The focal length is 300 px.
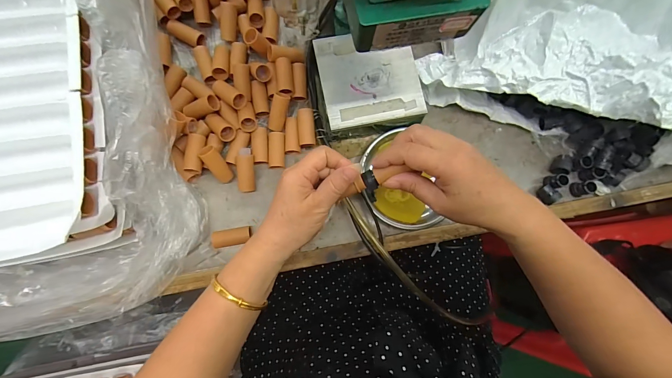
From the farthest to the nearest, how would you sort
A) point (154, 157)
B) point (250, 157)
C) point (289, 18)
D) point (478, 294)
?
point (478, 294)
point (250, 157)
point (154, 157)
point (289, 18)

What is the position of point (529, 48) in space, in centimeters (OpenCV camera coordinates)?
(23.3, -16.9, 35.9)

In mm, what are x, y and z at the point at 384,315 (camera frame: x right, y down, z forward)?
(67, 174, 408)

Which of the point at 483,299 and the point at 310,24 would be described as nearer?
the point at 310,24

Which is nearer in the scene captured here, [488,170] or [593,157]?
[488,170]

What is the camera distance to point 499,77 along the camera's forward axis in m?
0.352

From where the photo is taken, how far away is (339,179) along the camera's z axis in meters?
0.266

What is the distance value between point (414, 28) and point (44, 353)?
2.605 ft

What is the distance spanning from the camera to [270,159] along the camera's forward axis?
0.386m

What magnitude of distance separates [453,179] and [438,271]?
26.7 centimetres

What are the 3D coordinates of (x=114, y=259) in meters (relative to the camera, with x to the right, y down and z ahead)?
(-0.225, 0.072, 0.303)

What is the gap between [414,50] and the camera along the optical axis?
445 millimetres

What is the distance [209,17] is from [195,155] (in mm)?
203

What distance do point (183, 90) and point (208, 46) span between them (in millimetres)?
85

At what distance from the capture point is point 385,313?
41.8cm

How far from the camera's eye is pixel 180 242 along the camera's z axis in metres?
0.337

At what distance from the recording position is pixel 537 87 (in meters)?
0.342

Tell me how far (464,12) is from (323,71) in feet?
0.639

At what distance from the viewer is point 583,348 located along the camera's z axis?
0.900 feet

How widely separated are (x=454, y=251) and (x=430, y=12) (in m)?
0.370

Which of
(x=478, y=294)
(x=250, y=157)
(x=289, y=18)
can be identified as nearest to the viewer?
(x=289, y=18)

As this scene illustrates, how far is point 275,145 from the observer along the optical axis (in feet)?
1.274
